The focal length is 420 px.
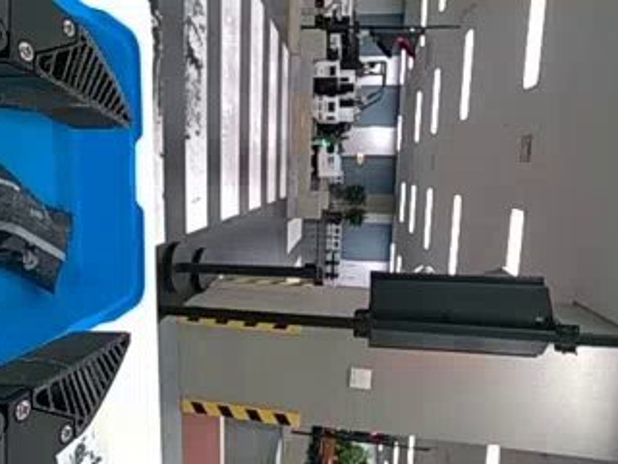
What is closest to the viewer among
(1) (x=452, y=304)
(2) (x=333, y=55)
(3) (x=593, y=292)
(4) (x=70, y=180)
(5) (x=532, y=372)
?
(4) (x=70, y=180)

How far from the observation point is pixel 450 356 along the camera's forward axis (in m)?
2.50

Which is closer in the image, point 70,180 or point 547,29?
point 70,180

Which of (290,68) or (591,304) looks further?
(290,68)

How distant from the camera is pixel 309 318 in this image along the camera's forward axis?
176.9cm

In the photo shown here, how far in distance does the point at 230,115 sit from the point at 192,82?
33.74 inches

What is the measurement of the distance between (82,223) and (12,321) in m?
0.15

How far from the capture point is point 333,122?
975.1 centimetres

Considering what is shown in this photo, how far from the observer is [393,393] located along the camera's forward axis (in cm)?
256.0

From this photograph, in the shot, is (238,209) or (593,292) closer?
(593,292)

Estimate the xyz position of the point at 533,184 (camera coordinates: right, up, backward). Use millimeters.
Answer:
(2078, 441, -4032)

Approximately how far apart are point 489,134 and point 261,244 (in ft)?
10.37

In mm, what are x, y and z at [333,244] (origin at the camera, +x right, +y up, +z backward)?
(713, -387, -13026)

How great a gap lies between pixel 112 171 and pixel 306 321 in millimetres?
1385

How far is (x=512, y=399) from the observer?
2486 millimetres

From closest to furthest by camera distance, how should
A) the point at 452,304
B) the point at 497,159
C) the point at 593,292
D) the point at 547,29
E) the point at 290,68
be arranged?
1. the point at 452,304
2. the point at 593,292
3. the point at 547,29
4. the point at 497,159
5. the point at 290,68

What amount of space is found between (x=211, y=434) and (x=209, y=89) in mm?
2489

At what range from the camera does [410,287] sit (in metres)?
1.81

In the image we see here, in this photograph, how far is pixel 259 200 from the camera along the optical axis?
4856 millimetres

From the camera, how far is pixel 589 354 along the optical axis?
7.898 ft

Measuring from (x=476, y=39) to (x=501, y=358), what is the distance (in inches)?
213.54

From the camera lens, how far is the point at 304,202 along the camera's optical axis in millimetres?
7664

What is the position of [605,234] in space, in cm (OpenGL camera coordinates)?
(193.4, -1.9, -287.6)
